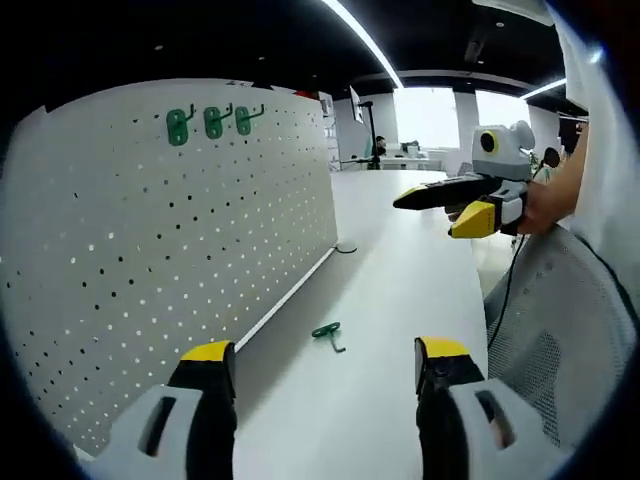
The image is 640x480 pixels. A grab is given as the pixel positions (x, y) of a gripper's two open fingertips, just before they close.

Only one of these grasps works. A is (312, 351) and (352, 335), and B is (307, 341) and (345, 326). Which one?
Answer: B

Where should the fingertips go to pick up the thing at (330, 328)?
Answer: [[326, 322], [327, 344]]

